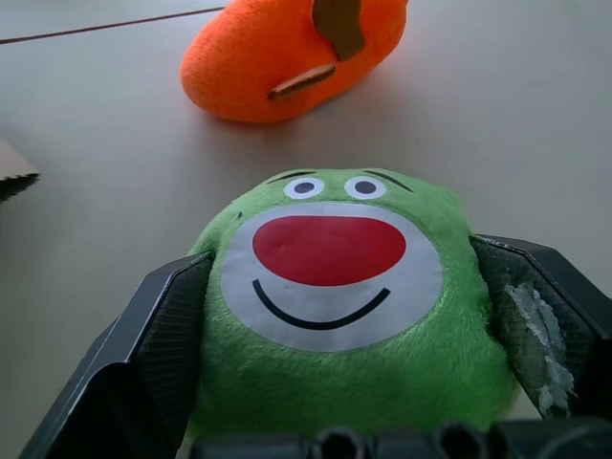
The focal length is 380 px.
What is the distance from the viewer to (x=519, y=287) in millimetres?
75

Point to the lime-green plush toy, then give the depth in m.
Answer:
(329, 286), 0.082 m

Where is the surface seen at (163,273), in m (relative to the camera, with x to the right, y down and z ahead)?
(-0.029, 0.009, 0.079)

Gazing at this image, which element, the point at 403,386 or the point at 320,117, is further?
the point at 320,117

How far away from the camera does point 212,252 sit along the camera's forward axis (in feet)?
0.326

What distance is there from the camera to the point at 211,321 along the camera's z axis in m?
0.083

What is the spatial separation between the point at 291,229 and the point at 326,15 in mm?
91

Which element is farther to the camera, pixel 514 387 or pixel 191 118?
pixel 191 118

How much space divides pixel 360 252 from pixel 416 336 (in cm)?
2.2

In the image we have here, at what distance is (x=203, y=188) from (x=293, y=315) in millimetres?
95

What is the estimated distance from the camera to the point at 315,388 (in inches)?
2.79

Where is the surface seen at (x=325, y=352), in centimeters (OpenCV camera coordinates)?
(0.5, 2.4, 7.3)

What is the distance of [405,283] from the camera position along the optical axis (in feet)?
0.268

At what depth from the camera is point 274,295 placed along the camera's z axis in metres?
0.082

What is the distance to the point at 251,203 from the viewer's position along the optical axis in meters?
0.106

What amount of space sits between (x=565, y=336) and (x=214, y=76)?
14.5 cm

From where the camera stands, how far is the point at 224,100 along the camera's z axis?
0.519 feet
